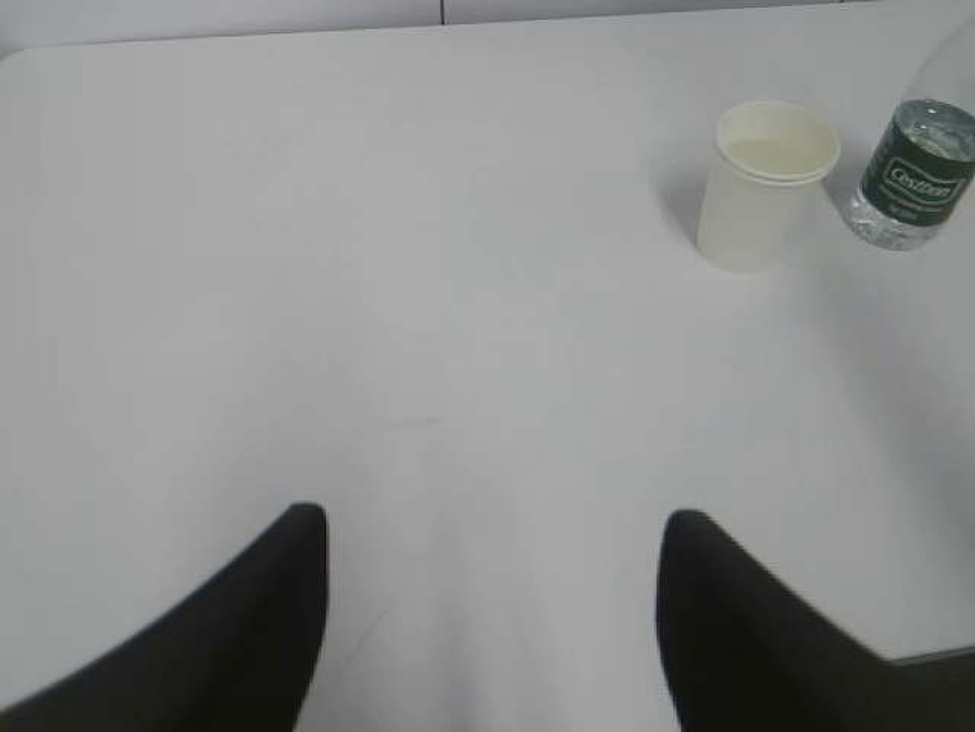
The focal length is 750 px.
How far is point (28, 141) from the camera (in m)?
0.567
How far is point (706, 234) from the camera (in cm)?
48.2
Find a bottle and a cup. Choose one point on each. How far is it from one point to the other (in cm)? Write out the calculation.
Bottle: at (919, 174), depth ≈ 45.7 cm
Cup: at (777, 145), depth ≈ 47.2 cm
Offset in the image plane ≈ 8.3 cm
Depth offset = 47.2 − 45.7 = 1.5 cm
Straight-line distance = √(offset in the image plane² + depth offset²) = √(8.3² + 1.5²) = 8.4 cm
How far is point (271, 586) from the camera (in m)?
0.090
